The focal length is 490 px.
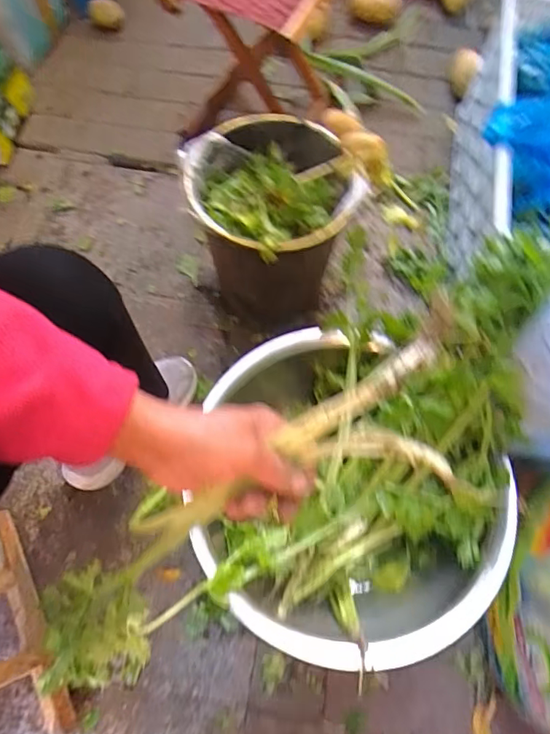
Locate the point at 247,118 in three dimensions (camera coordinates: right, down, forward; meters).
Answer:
(-0.040, -0.365, 0.717)

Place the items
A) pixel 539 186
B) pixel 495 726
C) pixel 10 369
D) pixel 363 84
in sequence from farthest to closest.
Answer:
pixel 363 84, pixel 539 186, pixel 495 726, pixel 10 369

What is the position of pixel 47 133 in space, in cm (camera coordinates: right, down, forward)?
(-52.1, -53.5, 112.0)

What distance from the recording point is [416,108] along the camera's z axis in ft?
3.481

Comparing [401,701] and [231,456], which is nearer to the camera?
[231,456]

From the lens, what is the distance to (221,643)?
0.691 meters

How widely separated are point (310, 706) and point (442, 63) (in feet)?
4.219

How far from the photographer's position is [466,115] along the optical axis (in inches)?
42.37

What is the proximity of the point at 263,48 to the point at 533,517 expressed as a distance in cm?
104.2

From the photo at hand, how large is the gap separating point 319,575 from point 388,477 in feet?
0.530

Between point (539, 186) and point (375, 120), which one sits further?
point (375, 120)

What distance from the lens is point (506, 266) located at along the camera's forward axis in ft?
2.065

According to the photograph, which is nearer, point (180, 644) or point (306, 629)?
point (306, 629)

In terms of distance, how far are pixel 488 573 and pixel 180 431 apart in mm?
460

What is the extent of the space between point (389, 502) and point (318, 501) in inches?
3.89

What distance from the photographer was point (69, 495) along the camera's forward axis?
2.502 ft

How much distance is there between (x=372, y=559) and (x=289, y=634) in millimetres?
189

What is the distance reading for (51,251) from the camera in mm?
409

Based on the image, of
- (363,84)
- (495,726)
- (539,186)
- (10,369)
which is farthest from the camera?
(363,84)

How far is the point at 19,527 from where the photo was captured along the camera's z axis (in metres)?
0.741

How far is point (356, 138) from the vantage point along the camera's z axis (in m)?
1.026

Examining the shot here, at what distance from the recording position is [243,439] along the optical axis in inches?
13.25

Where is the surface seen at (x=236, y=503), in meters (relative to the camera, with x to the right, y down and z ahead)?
(-0.028, 0.099, 0.359)
